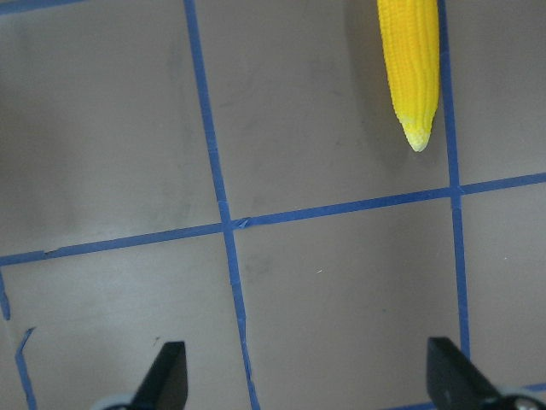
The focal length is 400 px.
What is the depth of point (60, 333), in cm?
42.2
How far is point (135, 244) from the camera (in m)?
0.408
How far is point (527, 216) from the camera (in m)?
0.415
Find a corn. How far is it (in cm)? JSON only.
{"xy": [410, 68], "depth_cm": 34.9}
